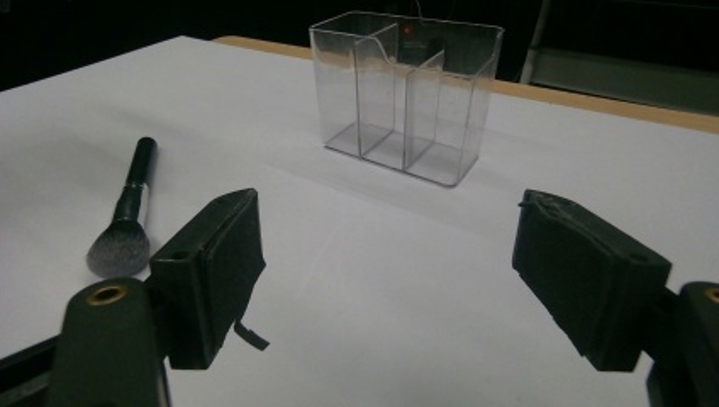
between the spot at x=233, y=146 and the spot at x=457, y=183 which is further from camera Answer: The spot at x=233, y=146.
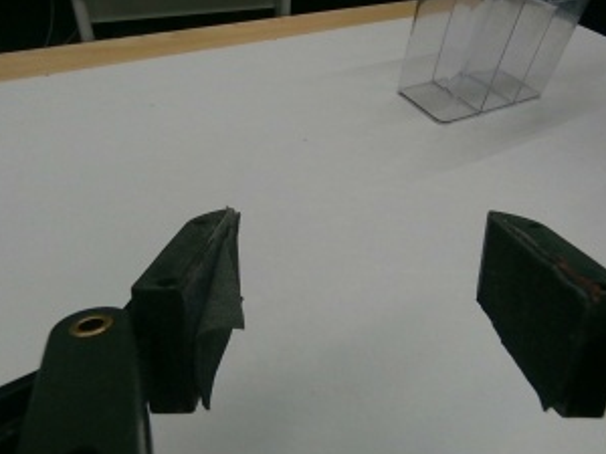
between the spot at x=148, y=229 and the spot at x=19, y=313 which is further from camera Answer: The spot at x=148, y=229.
